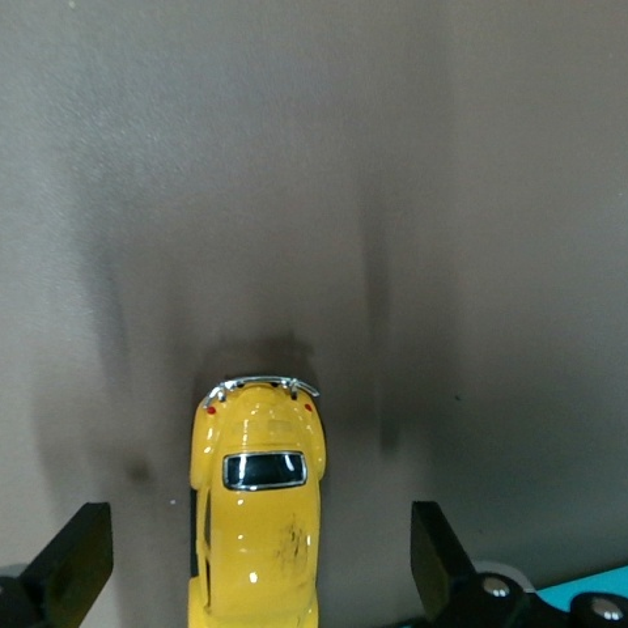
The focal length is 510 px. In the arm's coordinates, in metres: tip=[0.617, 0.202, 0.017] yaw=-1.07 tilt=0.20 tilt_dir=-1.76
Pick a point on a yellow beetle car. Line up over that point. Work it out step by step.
Yellow beetle car: at (258, 503)
Where the gripper would land: (262, 511)
Gap right in the picture ≈ -0.003 m
Gap up in the picture ≈ 0.013 m
Picture right, in the arm's axes = (cos(yaw), sin(yaw)) = (cos(-1.07), sin(-1.07)) = (0.480, -0.877)
Picture up, in the arm's axes = (-sin(yaw), cos(yaw)) = (0.877, 0.480)
Move = gap right * picture right + gap up * picture up = -0.003 * (0.480, -0.877) + 0.013 * (0.877, 0.480) = (0.010, 0.009) m
Goal = tip + move = (0.617, 0.202) + (0.010, 0.009) = (0.627, 0.211) m
Length of the move = sqrt(0.010^2 + 0.009^2) = 0.013 m
Already lined up (within 0.02 m)? 0.013 < 0.02, so yes
